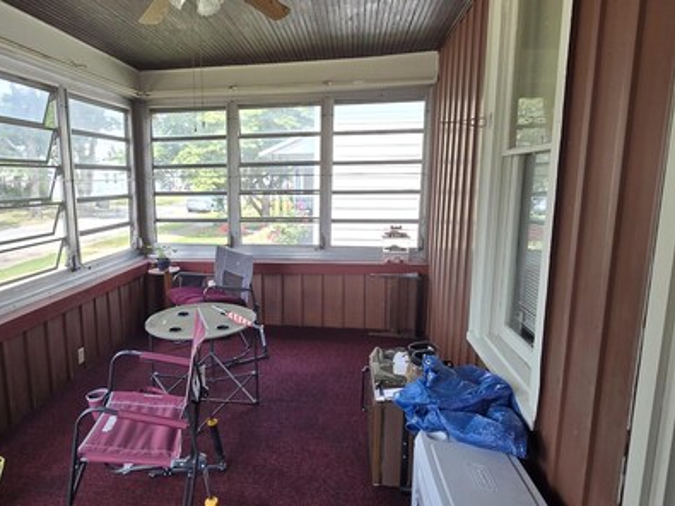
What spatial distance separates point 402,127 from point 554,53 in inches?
100

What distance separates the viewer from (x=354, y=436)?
2.65 m

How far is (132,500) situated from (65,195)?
239 cm

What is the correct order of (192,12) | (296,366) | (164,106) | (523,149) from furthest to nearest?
(164,106) → (296,366) → (192,12) → (523,149)

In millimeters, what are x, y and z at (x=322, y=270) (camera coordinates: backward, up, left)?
(-4349, -182, 186)

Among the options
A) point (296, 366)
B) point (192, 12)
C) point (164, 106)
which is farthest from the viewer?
point (164, 106)

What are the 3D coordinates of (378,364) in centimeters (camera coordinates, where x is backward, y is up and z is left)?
(-248, -63, -21)

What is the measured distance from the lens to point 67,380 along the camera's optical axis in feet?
10.1

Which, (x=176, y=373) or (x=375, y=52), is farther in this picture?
(x=375, y=52)

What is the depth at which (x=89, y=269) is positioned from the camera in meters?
3.54

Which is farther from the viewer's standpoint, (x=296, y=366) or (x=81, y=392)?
(x=296, y=366)

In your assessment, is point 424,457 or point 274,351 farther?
point 274,351

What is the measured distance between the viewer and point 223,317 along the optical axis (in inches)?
111

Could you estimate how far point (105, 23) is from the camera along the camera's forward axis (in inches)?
116

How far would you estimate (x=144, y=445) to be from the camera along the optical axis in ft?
5.73

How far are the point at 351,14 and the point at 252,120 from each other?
164cm

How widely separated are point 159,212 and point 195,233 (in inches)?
18.4

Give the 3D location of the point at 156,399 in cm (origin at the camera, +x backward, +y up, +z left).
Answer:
(-208, -75, 93)

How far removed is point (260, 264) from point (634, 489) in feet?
11.8

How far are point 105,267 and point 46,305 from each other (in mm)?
1025

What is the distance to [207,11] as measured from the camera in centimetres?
205

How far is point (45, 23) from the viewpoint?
2854 millimetres

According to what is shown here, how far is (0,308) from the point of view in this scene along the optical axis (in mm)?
2529
